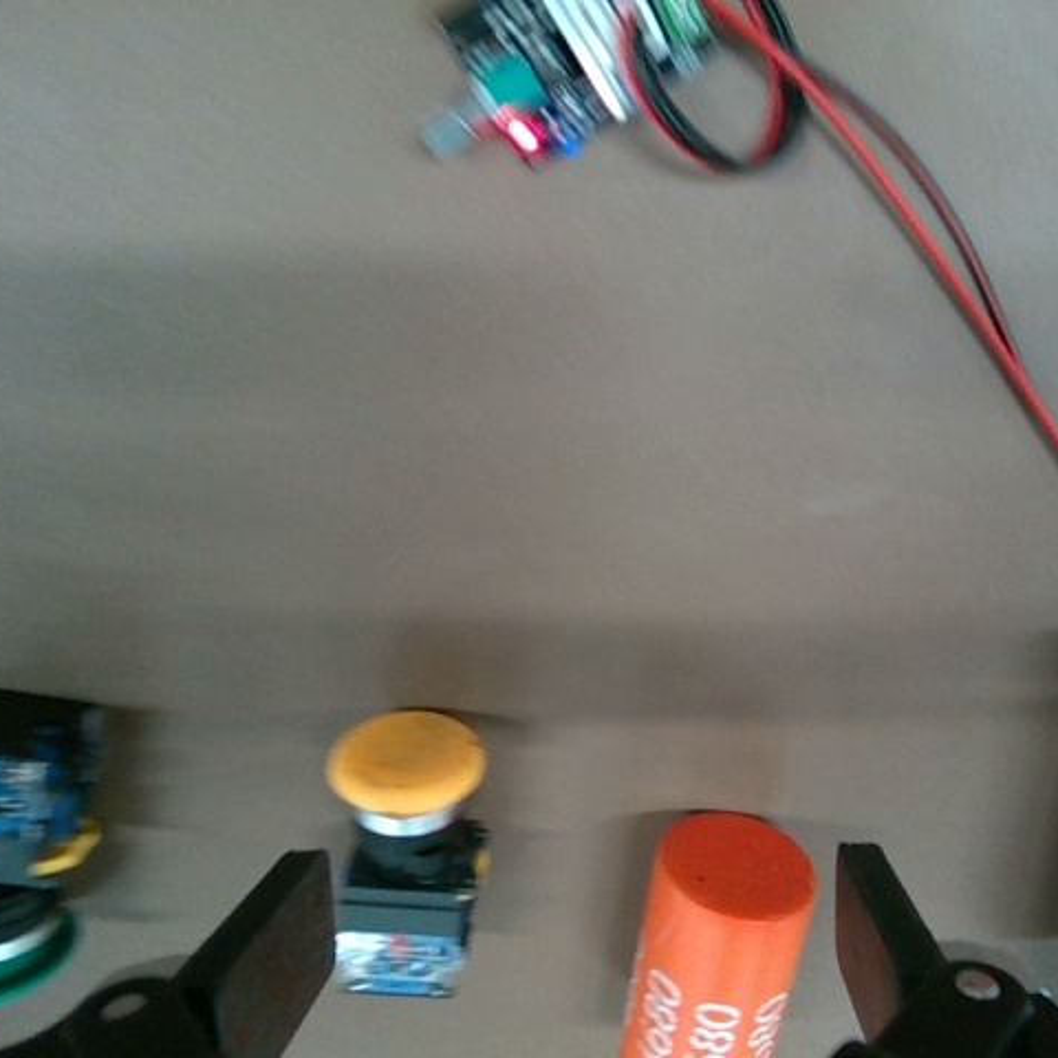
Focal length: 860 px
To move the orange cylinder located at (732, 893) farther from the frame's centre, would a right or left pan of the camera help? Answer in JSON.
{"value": "left"}
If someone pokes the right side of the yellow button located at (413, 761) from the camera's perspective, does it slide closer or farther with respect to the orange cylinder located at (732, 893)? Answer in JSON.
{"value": "farther"}
